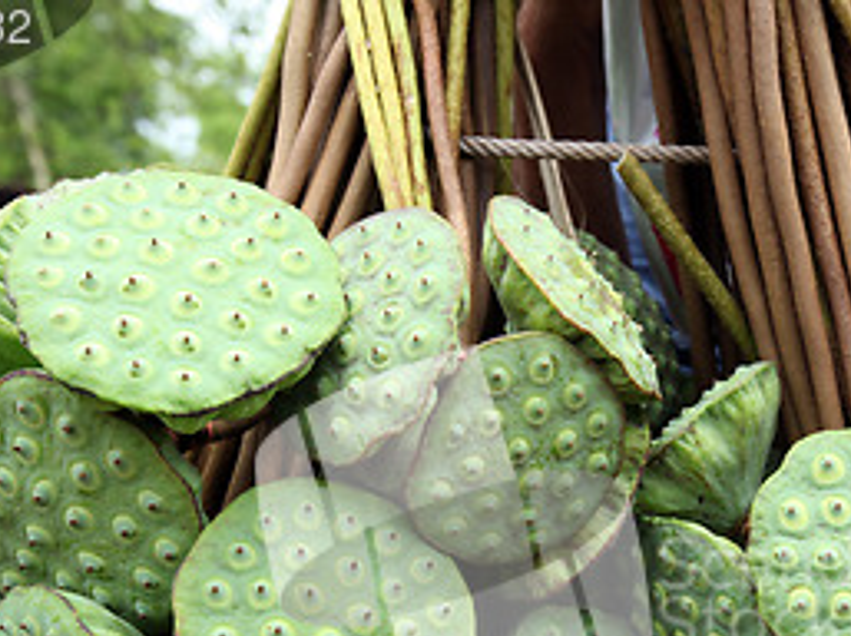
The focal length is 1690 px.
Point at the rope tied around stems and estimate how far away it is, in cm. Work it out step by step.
Position in the image: (581, 150)
Opposite edges: (458, 147), (710, 157)
Apparent span = sqrt((710 - 458)^2 + (157 - 147)^2) = 252 px
True span: about 8.9 cm
Distance from the camera = focal length * true span / apparent span = 1690 * 8.9 / 252 = 59.7 cm
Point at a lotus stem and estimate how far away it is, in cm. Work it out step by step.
Position in the image: (690, 256)
Opposite edges: (624, 160), (759, 356)
Apparent span = sqrt((759 - 624)^2 + (356 - 160)^2) = 238 px
True span: about 8.8 cm
Distance from the camera = focal length * true span / apparent span = 1690 * 8.8 / 238 = 62.5 cm
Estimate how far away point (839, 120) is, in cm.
59.4
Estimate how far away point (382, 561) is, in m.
0.527
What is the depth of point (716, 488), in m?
0.577
